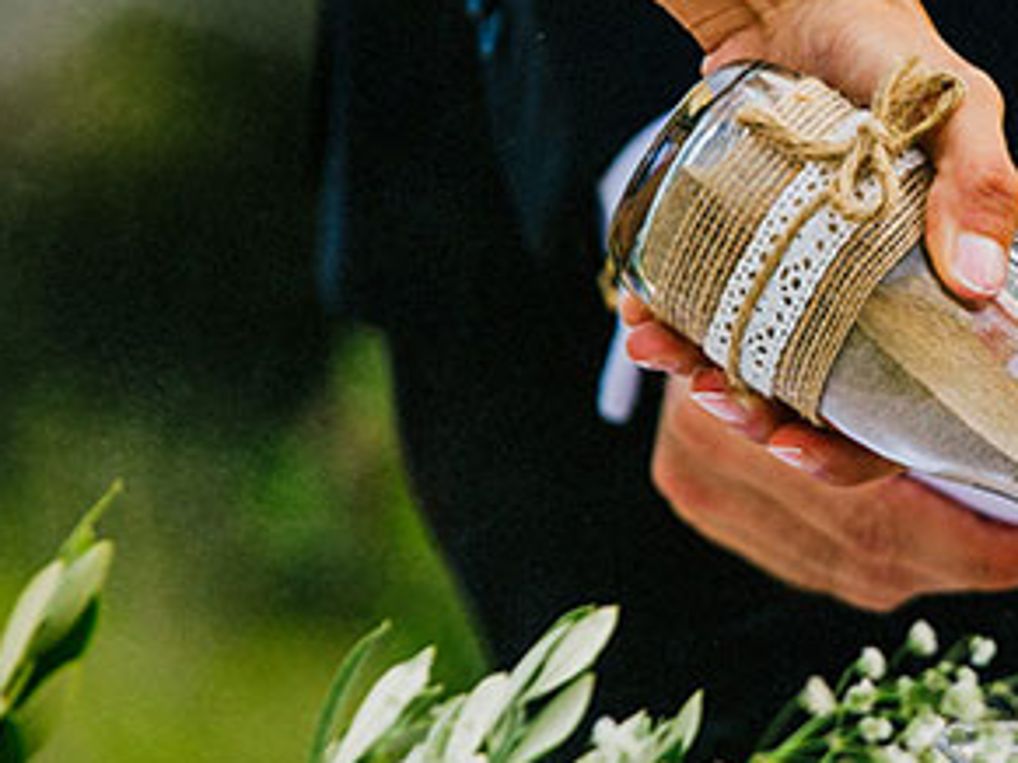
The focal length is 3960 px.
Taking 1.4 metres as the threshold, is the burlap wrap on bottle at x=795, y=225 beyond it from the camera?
no
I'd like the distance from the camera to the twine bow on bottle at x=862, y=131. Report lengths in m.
~0.945 metres
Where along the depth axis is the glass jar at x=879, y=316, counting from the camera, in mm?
~952 millimetres
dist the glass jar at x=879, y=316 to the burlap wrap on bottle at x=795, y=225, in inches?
~1.3 inches
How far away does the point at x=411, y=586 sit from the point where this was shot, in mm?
~1325 millimetres
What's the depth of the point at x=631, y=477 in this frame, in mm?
~1338 millimetres
